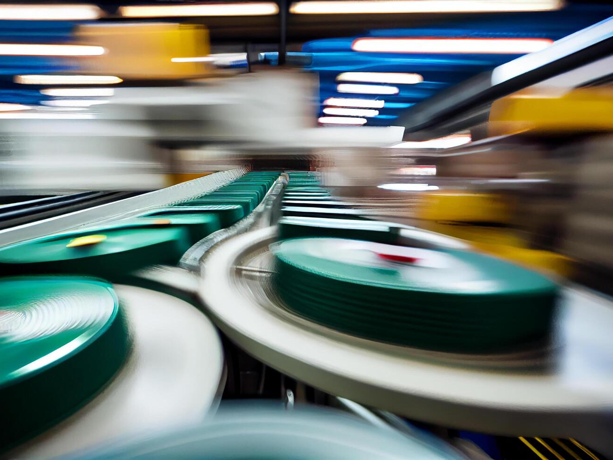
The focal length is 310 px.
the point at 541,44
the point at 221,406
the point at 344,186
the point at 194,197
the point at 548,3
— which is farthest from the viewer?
the point at 541,44

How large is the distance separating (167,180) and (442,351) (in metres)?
3.51

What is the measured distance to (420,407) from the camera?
34cm

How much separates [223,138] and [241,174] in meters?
0.83

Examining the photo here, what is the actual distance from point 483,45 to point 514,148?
155 inches

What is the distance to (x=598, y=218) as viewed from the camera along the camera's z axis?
1380mm

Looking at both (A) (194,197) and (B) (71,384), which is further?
(A) (194,197)

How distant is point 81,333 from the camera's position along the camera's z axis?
0.30 m

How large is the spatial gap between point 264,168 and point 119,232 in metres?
5.40

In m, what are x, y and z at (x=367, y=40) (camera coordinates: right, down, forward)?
(0.84, -2.73, 4.63)

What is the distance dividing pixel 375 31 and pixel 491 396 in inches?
201

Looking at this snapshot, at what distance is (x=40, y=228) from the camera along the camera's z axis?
0.98 m

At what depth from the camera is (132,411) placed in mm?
287

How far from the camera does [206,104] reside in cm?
373

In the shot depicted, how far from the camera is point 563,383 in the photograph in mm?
375

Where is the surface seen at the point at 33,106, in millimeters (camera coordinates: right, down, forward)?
(-5304, -2393, 5385)

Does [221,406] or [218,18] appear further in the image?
[218,18]

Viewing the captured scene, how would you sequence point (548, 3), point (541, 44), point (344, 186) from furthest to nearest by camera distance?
point (541, 44) → point (548, 3) → point (344, 186)

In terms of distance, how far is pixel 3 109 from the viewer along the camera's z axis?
493 centimetres

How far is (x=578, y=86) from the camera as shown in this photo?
78.2 inches

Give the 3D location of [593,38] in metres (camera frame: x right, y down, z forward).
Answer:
(1.65, -1.12, 2.06)

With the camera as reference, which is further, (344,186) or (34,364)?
(344,186)

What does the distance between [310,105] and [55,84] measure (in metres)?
4.16
